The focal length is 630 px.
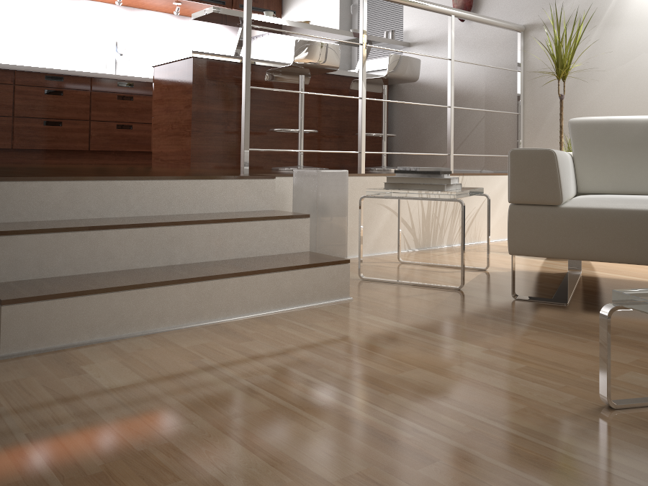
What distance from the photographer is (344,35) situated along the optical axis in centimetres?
466

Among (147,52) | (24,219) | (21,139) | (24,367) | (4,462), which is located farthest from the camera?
(147,52)

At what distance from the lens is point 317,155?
191 inches

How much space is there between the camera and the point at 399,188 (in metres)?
2.79

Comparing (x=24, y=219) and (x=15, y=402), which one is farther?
(x=24, y=219)

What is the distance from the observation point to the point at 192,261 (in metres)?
2.29

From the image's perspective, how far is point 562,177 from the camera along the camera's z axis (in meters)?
2.28

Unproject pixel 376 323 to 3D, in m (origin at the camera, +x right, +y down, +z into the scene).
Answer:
(0.17, 0.25, 2.10)

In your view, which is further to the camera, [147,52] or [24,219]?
[147,52]

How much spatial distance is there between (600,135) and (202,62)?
2.58m

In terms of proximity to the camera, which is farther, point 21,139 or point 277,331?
point 21,139

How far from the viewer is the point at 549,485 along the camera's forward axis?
1.11m

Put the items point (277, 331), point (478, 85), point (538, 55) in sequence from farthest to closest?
1. point (478, 85)
2. point (538, 55)
3. point (277, 331)

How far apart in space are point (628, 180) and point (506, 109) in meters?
1.91

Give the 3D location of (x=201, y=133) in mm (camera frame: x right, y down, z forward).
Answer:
(-826, -734, 4197)

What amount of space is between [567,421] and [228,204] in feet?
5.37

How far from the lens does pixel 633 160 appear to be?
2674mm

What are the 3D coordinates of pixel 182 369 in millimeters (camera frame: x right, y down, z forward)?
(-352, 307, 1641)

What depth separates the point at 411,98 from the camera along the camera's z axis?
203 inches

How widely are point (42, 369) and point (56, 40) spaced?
4.95 metres

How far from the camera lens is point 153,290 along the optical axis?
1.93 meters

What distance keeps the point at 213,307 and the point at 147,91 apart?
4107mm

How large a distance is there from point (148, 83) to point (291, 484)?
16.9 ft
